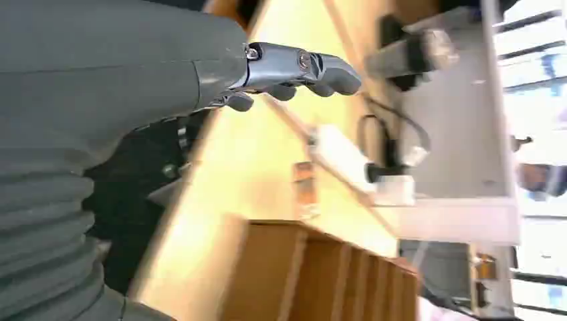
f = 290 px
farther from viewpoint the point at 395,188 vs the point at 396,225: The point at 396,225.
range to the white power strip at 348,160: 49.9cm.
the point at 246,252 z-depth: 31.6cm.
